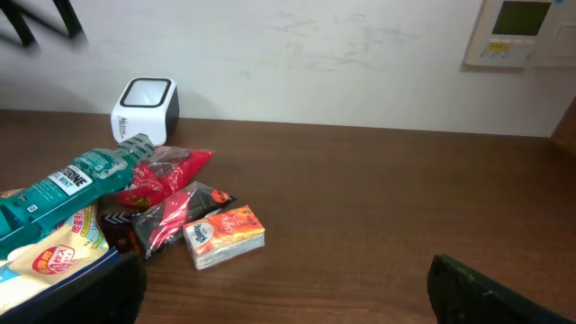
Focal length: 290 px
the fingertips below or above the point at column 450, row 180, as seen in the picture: below
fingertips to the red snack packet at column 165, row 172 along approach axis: 26 cm
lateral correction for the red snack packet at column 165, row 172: left: 16 cm
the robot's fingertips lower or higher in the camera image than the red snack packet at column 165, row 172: lower
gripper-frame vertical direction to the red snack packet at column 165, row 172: down
